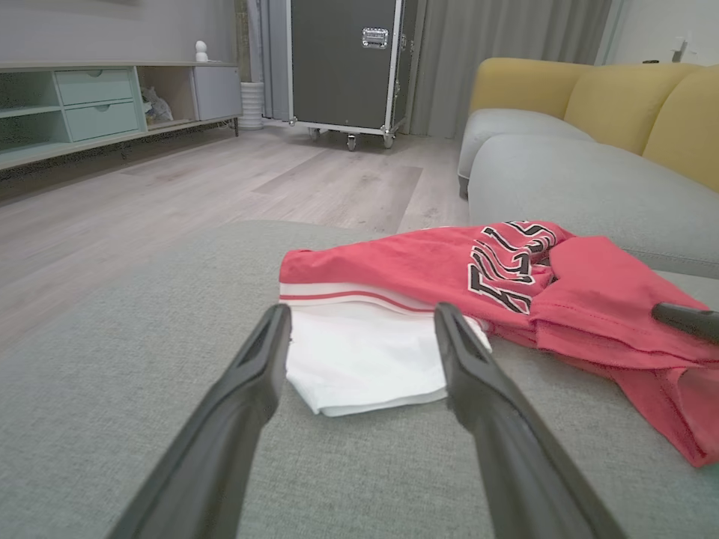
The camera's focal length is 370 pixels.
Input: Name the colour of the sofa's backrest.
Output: Yellow
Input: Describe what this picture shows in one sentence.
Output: A gripper is poised over a crumpled red and white garment on a grey cushioned surface, with a sofa, a low cabinet and a wheeled case in the room beyond.
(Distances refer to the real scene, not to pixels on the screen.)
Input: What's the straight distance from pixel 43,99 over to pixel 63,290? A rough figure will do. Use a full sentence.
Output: Pixel 63,290 lies at a distance from pixel 43,99 of about 1.1 m.
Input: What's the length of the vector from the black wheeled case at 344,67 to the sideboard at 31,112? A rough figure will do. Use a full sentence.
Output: The segment joining the black wheeled case at 344,67 and the sideboard at 31,112 has a length of 1.7 m.
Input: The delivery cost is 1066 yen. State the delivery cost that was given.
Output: The delivery cost is 1066 yen.
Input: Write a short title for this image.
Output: Gripper Reaching for Clothing
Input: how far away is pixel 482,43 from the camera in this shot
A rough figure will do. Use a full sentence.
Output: From the viewpoint of this photo, pixel 482,43 is 3.1 m away.
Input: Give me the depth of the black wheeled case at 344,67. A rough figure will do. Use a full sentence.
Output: The distance between the lens and the black wheeled case at 344,67 is 2.4 m.
